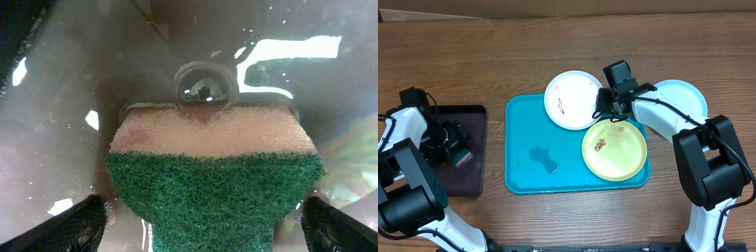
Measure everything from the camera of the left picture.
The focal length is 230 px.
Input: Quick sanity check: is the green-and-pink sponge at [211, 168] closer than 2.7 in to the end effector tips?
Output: yes
